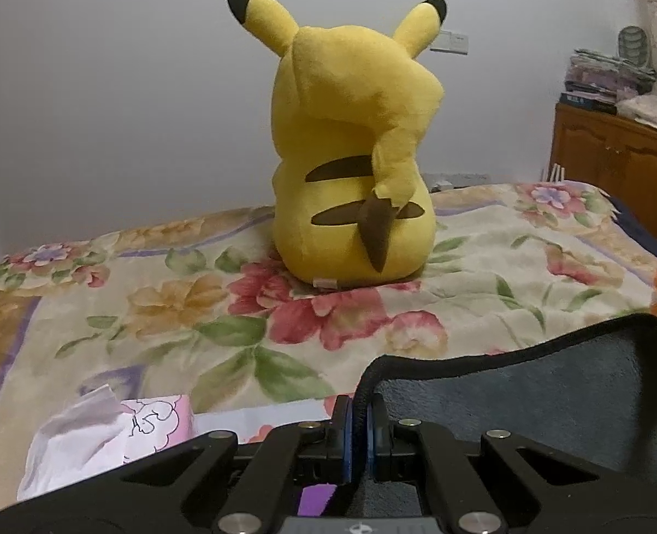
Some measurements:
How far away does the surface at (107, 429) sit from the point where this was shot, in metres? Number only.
0.219
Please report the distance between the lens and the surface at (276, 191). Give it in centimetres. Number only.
57.5
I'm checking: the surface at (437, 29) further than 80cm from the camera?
no
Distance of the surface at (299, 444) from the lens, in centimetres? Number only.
9.2
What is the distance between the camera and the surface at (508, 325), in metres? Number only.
0.451
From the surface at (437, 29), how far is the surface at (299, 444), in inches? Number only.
25.9
